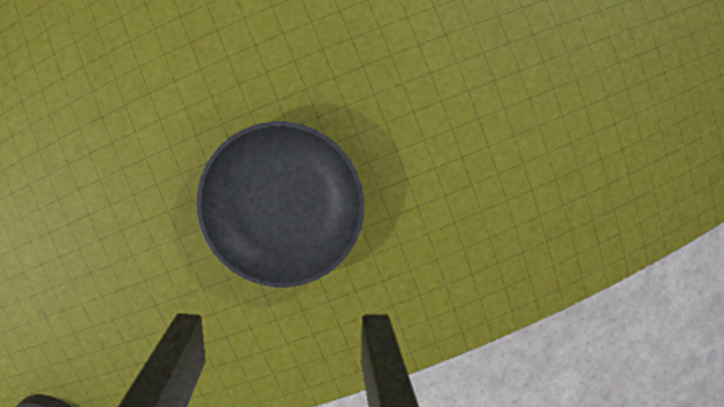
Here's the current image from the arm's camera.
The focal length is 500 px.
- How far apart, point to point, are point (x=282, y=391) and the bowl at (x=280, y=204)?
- Around 145 mm
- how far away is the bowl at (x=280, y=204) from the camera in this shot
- Around 331 mm
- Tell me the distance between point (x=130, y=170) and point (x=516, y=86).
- Around 275 mm
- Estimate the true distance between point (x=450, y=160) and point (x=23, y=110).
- Around 315 mm
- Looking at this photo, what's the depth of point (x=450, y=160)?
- Around 336 mm
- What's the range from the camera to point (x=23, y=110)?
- Around 312 mm
